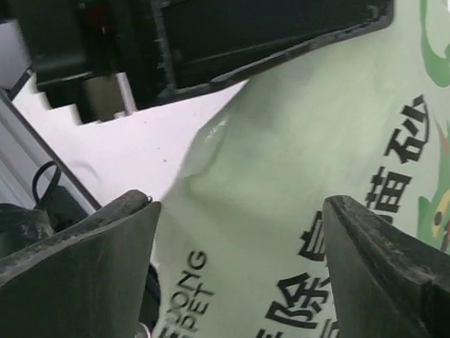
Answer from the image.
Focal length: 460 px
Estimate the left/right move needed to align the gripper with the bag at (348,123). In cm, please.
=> right by 3.7 centimeters
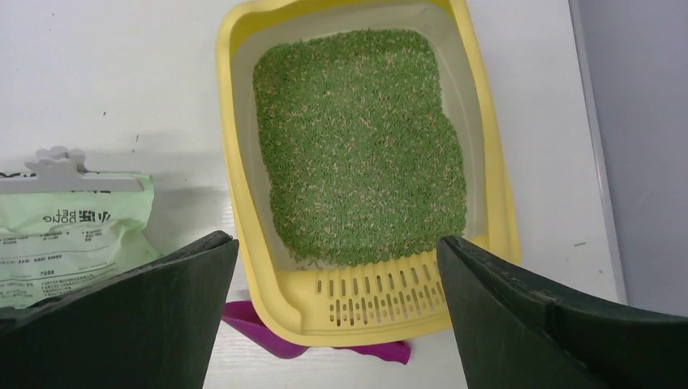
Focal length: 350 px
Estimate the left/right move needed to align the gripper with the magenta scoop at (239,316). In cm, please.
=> left by 11.1 centimeters
